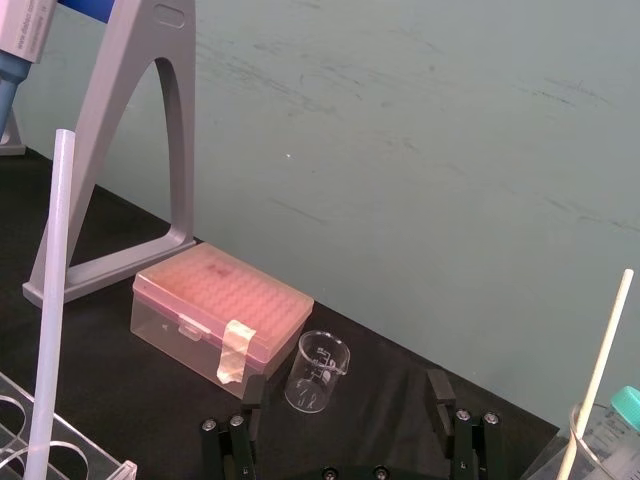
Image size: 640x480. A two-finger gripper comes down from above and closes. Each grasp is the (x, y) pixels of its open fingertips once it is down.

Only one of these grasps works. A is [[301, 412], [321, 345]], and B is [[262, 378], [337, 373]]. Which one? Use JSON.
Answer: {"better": "A", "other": "blocked"}

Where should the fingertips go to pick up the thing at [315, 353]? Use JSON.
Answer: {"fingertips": [[275, 390], [353, 388]]}

